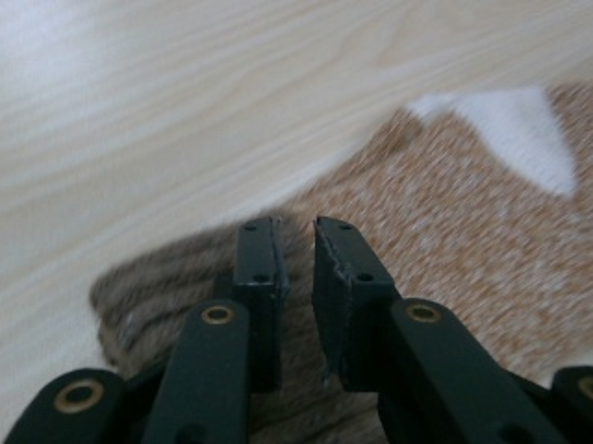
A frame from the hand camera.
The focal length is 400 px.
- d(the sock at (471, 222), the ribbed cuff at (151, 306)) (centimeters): 13.0
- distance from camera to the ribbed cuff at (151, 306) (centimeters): 12.6
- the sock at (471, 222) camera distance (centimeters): 17.2
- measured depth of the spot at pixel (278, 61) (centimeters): 19.7
